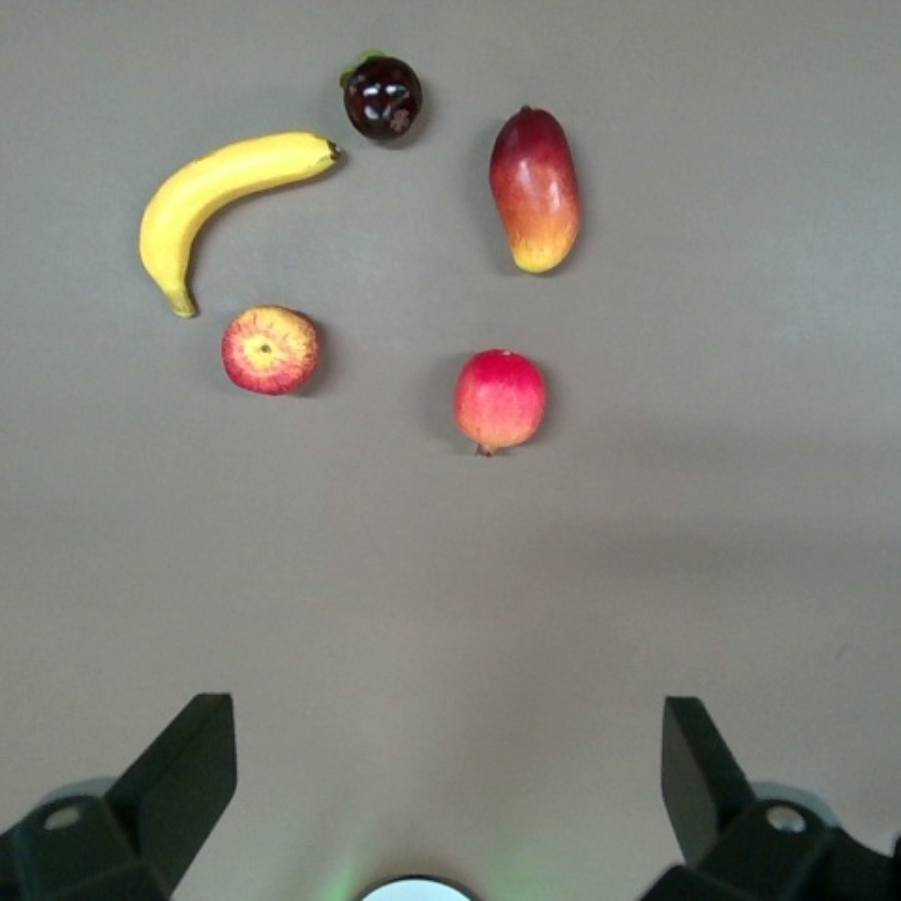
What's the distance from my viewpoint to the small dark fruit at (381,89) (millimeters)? It's 545mm away.
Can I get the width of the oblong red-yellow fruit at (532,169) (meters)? Approximately 0.065m.
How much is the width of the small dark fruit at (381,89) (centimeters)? It measures about 5.8cm.
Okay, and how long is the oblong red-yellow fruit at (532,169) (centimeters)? Around 11.9cm long.
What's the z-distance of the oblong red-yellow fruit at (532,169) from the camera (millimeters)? Roughly 545mm from the viewpoint.
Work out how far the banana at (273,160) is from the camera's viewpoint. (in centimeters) Somewhere near 56.5cm.
